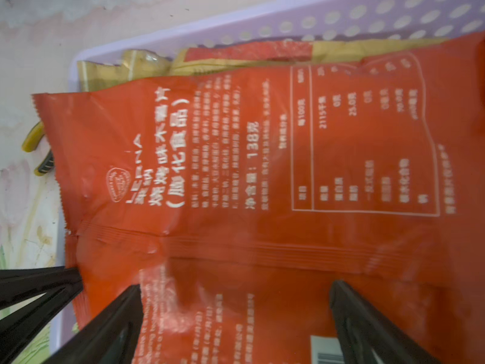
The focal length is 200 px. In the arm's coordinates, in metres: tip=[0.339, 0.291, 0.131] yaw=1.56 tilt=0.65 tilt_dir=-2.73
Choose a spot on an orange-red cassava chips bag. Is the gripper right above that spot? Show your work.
Orange-red cassava chips bag: at (248, 185)
Going straight down, the gripper lands at: (245, 281)
Offset right in the picture ≈ 0.001 m
Offset up in the picture ≈ 0.049 m
Picture right, in the arm's axes = (cos(yaw), sin(yaw)) = (cos(1.56), sin(1.56)) = (0.011, 1.000)
Picture up, in the arm's axes = (-sin(yaw), cos(yaw)) = (-1.000, 0.011)
Move = offset right × picture right + offset up × picture up = 0.001 × (0.011, 1.000) + 0.049 × (-1.000, 0.011) = (-0.049, 0.002) m
Target = tip + move = (0.339, 0.291) + (-0.049, 0.002) = (0.290, 0.293) m
Distance to move = √((-0.049)² + 0.002²) = 0.049 m
Lined up (within 0.02 m)? 0.049 ≥ 0.02, so no
